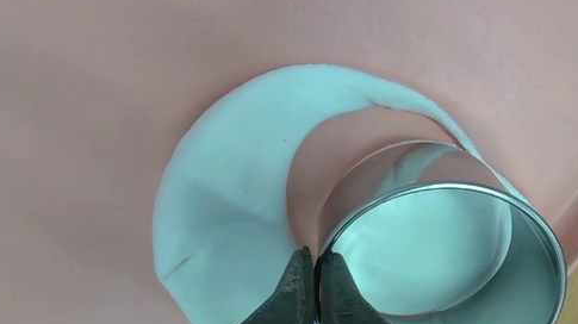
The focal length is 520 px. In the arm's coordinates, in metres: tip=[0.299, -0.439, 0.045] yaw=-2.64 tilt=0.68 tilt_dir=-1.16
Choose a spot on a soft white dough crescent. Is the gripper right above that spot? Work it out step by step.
Soft white dough crescent: at (224, 247)
Going straight down, the gripper lands at: (313, 234)
Offset right in the picture ≈ -0.028 m
Offset up in the picture ≈ 0.001 m
Picture right, in the arm's axes = (cos(yaw), sin(yaw)) = (cos(-2.64), sin(-2.64)) = (-0.877, -0.481)
Picture up, in the arm's axes = (-sin(yaw), cos(yaw)) = (0.481, -0.877)
Move = offset right × picture right + offset up × picture up = -0.028 × (-0.877, -0.481) + 0.001 × (0.481, -0.877) = (0.025, 0.013) m
New position = tip + move = (0.299, -0.439) + (0.025, 0.013) = (0.324, -0.426) m
Length of the move = √(0.025² + 0.013²) = 0.028 m
Lined up (within 0.02 m)? 0.028 ≥ 0.02, so no
